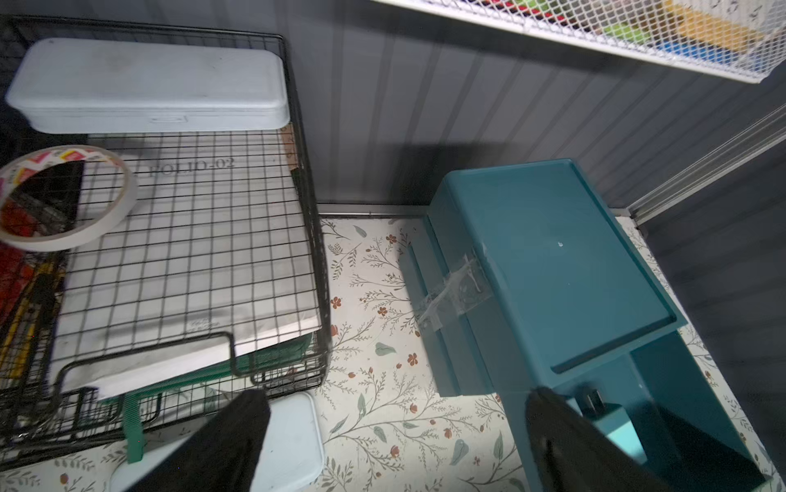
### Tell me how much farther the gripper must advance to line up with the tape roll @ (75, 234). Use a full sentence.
Measured along the approach axis, the fingertips are short of the tape roll @ (75, 234) by 11.1 cm.

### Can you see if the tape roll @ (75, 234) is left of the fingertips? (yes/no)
Yes.

